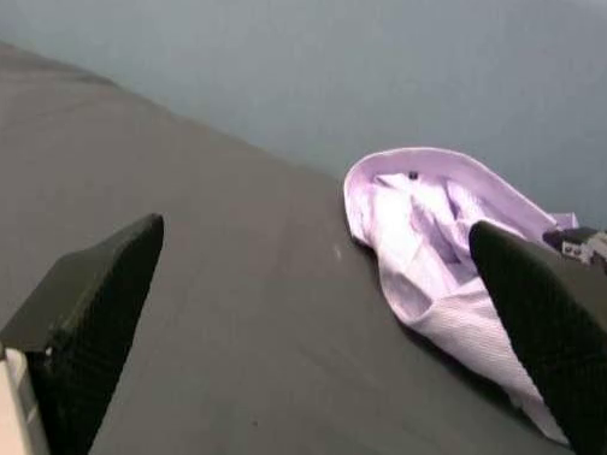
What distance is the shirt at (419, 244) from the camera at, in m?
0.432 meters
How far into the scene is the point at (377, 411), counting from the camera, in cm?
31.7 centimeters
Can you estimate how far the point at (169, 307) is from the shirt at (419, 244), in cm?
26.6 centimeters
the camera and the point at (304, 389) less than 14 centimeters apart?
no
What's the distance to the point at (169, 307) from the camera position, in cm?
32.2 centimeters
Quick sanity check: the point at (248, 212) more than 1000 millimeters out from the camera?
no
